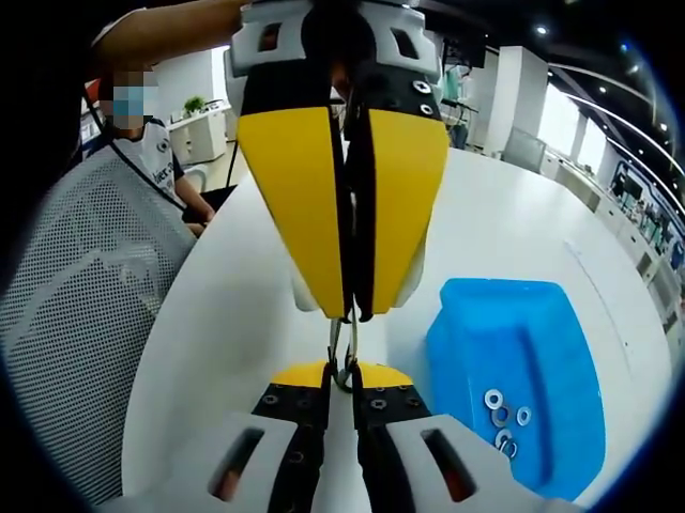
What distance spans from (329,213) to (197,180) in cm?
102.3

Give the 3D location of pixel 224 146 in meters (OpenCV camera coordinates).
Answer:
(-1.801, -1.708, 2.722)

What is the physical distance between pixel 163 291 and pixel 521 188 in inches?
28.20

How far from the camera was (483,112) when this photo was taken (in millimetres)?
2950

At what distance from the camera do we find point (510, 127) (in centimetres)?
250.1

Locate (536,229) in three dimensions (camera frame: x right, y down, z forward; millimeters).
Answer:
(330, -55, 284)

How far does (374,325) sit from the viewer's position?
0.16 metres

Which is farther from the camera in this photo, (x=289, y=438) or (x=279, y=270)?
(x=279, y=270)

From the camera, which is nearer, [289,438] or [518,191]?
[289,438]

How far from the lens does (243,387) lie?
118 mm

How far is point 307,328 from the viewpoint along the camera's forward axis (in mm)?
155

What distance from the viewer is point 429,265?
20.8cm

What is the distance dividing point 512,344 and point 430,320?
0.08m

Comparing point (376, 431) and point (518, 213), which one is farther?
point (518, 213)

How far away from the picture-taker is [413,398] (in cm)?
7.0

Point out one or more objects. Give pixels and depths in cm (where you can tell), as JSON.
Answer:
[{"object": "blue container", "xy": [513, 310], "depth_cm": 13.7}, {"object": "thin metal tweezers", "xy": [355, 339]}]

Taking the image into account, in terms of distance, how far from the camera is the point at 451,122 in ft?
5.31

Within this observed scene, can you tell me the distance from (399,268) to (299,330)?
0.12 meters
